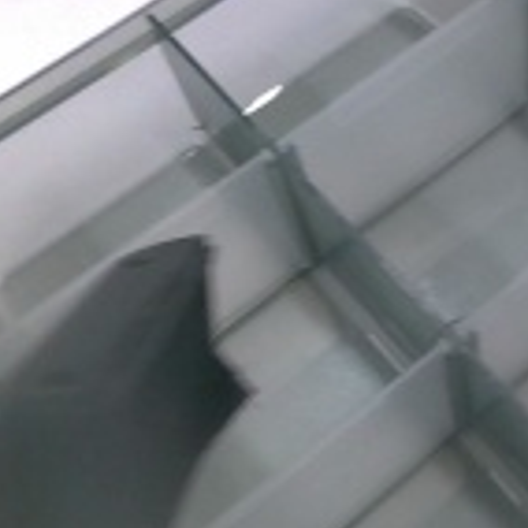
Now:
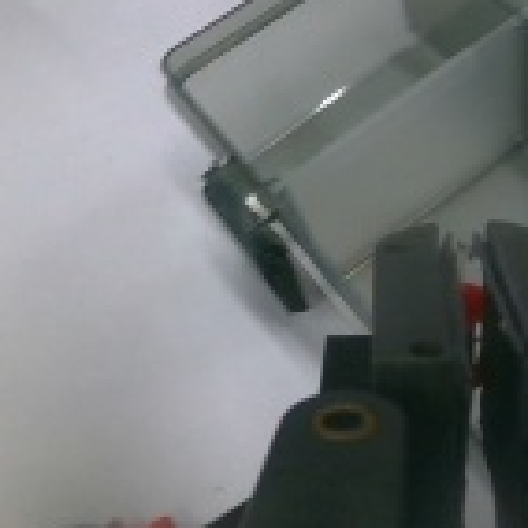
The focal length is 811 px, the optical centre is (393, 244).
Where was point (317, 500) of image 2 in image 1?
on the gripper
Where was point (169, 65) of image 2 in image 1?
out of view
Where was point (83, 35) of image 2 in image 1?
out of view
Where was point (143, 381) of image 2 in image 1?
out of view
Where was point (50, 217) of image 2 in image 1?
out of view
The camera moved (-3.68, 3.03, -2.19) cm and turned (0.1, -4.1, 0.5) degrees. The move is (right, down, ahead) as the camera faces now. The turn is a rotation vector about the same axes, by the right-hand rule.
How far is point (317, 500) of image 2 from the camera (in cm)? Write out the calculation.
In image 1: it moves with the camera, so can't triangulate
Depth ~ 6.0 cm
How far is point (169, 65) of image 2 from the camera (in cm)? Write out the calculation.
In image 1: out of view, so can't triangulate
Depth ~ 17.8 cm
